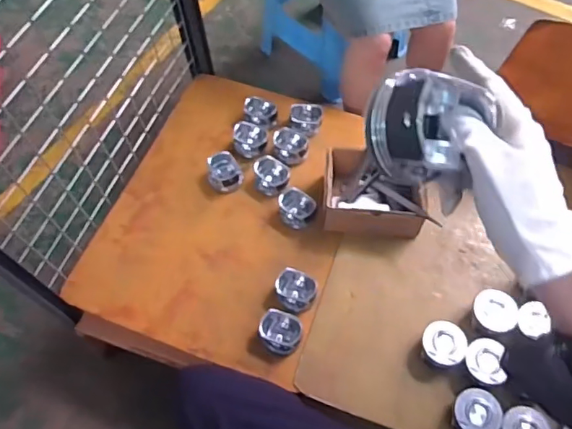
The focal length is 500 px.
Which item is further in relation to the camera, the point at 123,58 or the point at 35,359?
the point at 35,359

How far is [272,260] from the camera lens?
98.7 centimetres

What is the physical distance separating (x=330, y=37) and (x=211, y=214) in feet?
1.96

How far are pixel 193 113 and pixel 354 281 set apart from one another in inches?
21.74

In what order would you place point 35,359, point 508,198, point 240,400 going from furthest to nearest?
point 35,359
point 240,400
point 508,198

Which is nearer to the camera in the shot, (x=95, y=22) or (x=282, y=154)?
(x=95, y=22)

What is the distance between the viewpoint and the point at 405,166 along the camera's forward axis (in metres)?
0.33

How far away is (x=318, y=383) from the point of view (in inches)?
34.76

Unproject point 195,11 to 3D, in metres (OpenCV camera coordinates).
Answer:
(-0.206, -0.461, 1.138)

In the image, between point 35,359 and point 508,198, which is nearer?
point 508,198

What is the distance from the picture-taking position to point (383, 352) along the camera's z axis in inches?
35.30

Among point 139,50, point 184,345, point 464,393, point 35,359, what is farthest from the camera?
point 35,359

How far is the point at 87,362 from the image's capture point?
114.5cm

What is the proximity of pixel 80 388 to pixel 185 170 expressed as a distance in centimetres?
55.1

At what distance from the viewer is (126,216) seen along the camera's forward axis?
3.509 ft

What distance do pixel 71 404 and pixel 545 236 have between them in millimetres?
1139

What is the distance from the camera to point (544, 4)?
5.754 feet

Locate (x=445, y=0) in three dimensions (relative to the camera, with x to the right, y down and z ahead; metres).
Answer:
(0.344, -0.463, 1.084)

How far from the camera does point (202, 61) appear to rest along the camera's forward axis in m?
1.25

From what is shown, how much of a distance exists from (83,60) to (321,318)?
622 millimetres

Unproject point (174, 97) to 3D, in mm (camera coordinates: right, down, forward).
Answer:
(-264, -276, 1188)

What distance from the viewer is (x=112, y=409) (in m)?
1.12

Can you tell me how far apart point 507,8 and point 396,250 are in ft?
4.36
